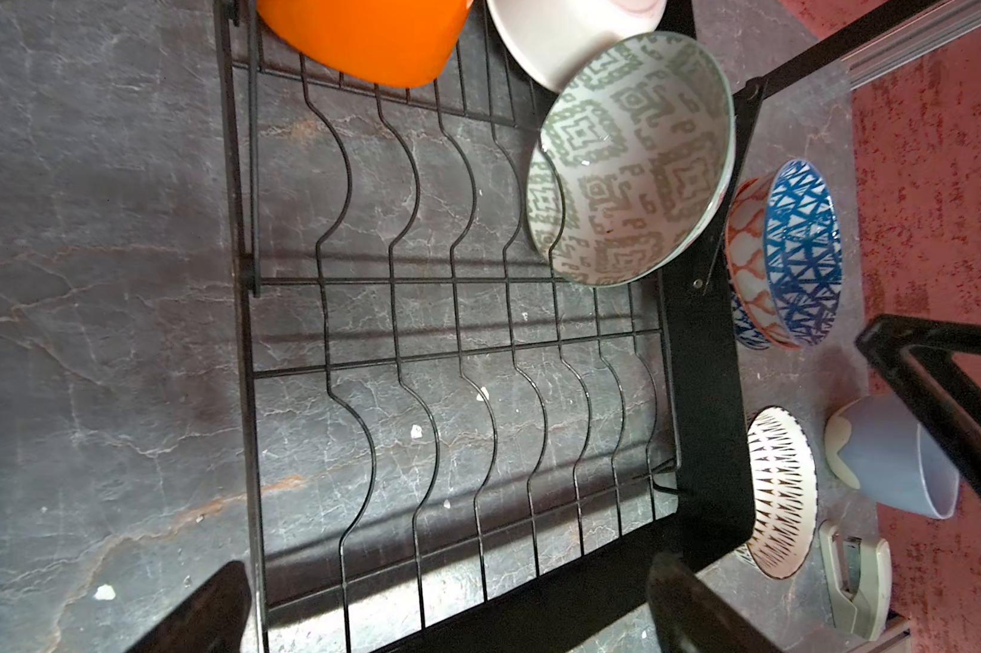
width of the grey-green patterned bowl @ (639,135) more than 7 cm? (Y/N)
Y

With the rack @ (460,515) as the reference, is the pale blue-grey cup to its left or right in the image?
Right

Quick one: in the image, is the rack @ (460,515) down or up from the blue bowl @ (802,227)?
Down

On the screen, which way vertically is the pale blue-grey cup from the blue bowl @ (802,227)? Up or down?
Down

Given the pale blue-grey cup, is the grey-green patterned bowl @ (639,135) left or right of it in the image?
Left

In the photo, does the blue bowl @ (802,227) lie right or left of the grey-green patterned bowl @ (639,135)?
Right

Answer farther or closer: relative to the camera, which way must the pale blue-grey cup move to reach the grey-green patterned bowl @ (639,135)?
Closer

